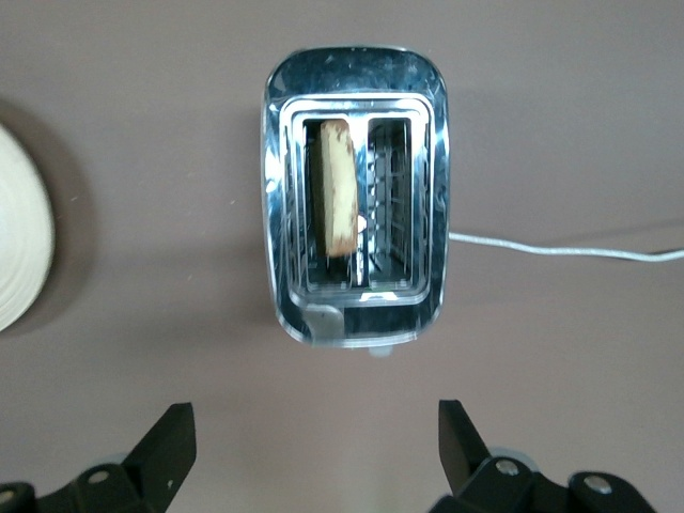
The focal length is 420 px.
I want to know how far the toast at (338, 201) is from the camera.
about 0.295 m
What's the 3D distance the toast at (338, 201) to the spot at (183, 378)?
about 0.378 m
How big is the depth gap between the spot at (413, 45) and the toaster at (356, 191)?
about 0.190 m
Depth estimate for the spot at (601, 337), please.
about 0.566 m
Determine whether the spot at (102, 467) is positioned farther from the camera than the spot at (183, 378). Write 1 for yes and 0 for no.
0
What's the distance to the spot at (144, 189) from the camera position?
about 0.498 m
